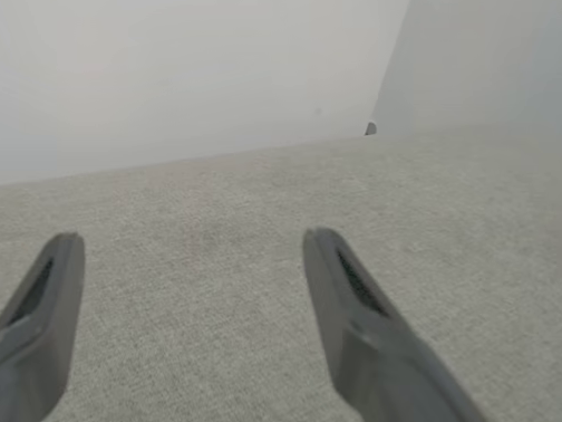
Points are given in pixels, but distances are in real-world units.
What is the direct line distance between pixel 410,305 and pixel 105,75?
About 34.0 centimeters.
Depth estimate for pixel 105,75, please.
About 47.1 centimeters.
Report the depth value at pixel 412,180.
About 37.5 centimeters.
